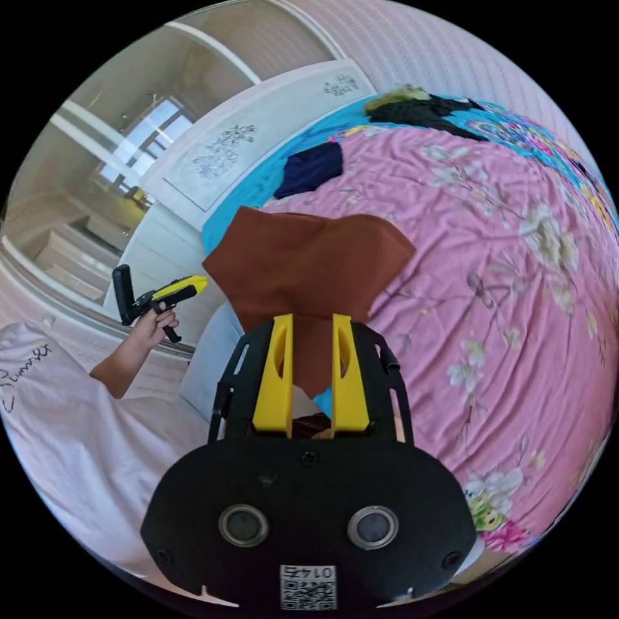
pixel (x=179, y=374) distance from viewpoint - 1194 mm
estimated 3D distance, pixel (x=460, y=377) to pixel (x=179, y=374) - 1657 mm
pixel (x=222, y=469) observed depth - 39 mm
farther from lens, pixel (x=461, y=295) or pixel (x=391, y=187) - pixel (x=391, y=187)
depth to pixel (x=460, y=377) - 163 mm
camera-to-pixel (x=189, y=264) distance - 1036 mm
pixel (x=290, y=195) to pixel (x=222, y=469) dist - 613 mm
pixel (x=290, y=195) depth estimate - 485 mm
